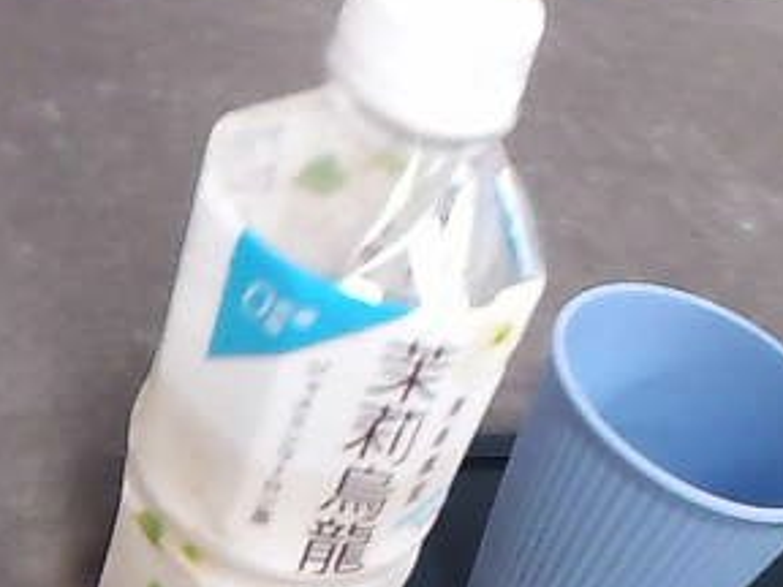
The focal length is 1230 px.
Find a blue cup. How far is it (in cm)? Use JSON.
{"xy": [632, 550], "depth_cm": 29.8}
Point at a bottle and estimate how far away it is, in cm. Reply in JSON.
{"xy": [360, 283], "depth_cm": 19.4}
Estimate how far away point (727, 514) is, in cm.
28.2
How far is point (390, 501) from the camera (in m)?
0.228
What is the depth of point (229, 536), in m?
0.230
